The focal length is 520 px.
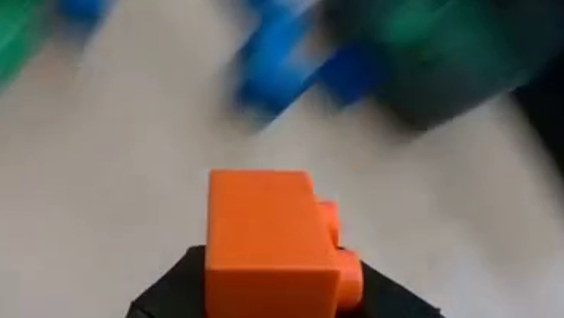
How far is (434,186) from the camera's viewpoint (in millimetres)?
384

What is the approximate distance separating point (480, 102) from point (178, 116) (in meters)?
0.20

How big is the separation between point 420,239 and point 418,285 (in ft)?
0.11

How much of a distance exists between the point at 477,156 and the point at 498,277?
0.10m

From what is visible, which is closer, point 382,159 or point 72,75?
point 72,75

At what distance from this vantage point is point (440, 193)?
38.5 centimetres

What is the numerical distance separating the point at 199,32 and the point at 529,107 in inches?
13.28

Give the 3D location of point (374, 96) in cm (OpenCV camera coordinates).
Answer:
(6.4, -4.4, 37.4)

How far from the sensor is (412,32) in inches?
13.32

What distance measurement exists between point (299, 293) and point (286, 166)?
23.6 centimetres

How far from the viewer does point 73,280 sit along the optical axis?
0.21 m

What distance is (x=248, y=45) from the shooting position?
1.004ft

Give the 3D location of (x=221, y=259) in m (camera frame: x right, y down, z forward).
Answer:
(-0.009, 0.014, 0.073)

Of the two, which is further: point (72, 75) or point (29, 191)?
point (72, 75)

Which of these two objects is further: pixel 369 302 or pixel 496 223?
pixel 496 223

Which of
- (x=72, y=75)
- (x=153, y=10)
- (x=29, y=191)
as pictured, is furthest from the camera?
(x=153, y=10)

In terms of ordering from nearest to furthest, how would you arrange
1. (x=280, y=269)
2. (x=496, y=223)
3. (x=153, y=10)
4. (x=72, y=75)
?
(x=280, y=269) < (x=72, y=75) < (x=153, y=10) < (x=496, y=223)

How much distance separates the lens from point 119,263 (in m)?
0.22

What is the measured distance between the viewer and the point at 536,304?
15.23 inches

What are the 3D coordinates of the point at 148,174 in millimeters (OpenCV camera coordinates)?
(-67, 8, 252)

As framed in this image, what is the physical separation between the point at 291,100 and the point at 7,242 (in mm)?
174

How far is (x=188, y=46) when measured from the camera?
1.009 ft

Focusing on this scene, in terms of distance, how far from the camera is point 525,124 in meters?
0.50
